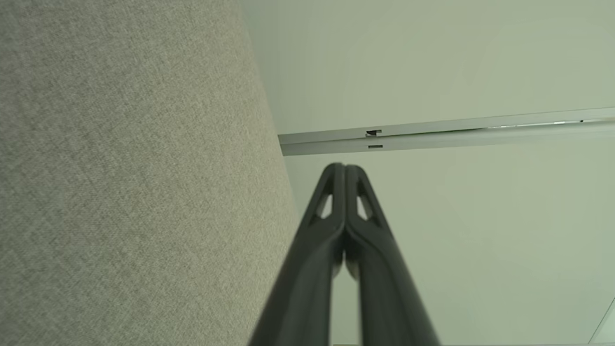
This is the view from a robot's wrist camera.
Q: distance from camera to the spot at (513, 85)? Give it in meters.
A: Somewhere near 0.659 meters.
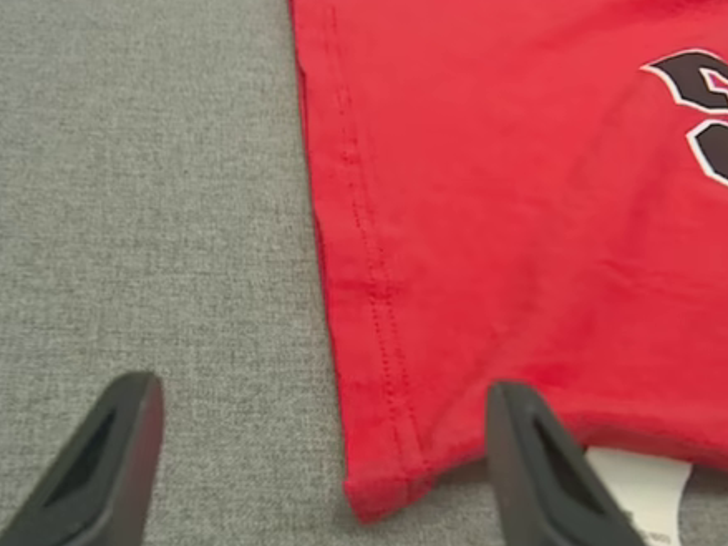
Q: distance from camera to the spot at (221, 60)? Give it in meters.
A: Somewhere near 0.305 meters.
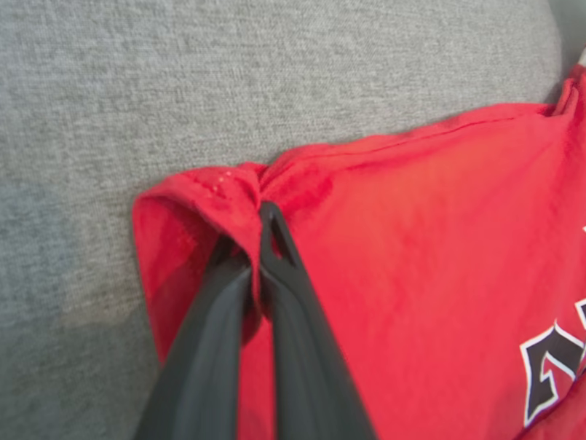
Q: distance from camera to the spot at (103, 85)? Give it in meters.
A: Somewhere near 0.079 meters.
